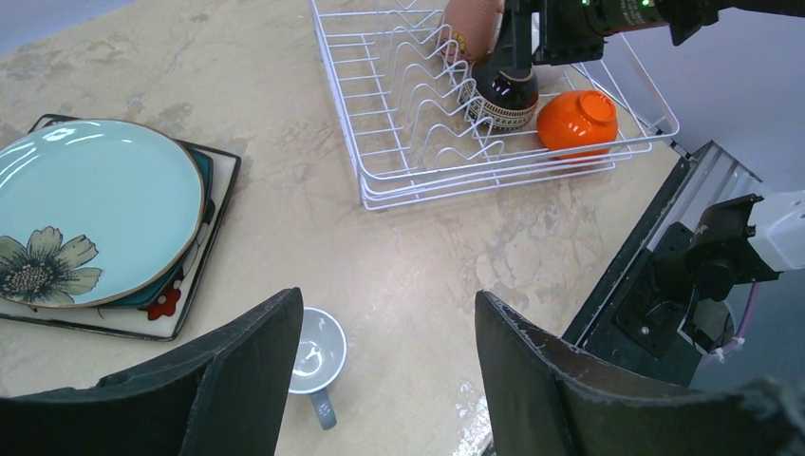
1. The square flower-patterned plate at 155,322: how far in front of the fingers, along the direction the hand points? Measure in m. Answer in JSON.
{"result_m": 0.108}
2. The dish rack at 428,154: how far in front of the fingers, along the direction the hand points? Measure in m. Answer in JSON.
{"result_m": 0.357}
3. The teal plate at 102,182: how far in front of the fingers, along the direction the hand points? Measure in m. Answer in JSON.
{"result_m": 0.224}
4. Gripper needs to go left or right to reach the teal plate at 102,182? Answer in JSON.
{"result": "left"}
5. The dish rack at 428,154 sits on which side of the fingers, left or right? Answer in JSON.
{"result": "right"}
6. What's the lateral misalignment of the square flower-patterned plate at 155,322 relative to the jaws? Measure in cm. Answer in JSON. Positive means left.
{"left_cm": 22.8}
